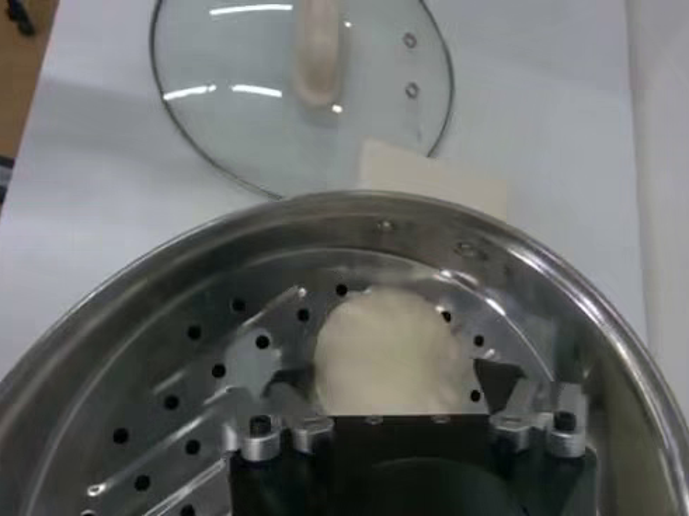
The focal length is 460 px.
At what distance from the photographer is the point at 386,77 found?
18.28 inches

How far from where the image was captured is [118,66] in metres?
0.42

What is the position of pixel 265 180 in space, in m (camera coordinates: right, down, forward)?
(-0.068, -0.068, 0.414)

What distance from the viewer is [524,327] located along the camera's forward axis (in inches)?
10.04

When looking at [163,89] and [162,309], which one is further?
[163,89]

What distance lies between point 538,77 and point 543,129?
63 millimetres

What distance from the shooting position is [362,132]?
0.44 meters

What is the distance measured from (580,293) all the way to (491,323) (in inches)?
1.96

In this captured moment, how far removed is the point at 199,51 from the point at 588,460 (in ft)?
1.45

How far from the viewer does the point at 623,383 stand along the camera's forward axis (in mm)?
233

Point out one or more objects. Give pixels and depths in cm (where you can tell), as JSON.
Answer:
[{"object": "cover", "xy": [299, 86], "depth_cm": 42.1}, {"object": "bun", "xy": [389, 351]}]

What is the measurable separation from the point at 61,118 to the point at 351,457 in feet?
1.28

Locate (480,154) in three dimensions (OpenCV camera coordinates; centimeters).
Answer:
(13.9, -10.5, 46.5)

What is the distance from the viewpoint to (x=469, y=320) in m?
0.26

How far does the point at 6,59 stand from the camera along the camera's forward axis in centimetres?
111.0

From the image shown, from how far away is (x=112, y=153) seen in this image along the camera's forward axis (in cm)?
39.8

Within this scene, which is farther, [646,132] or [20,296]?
[646,132]
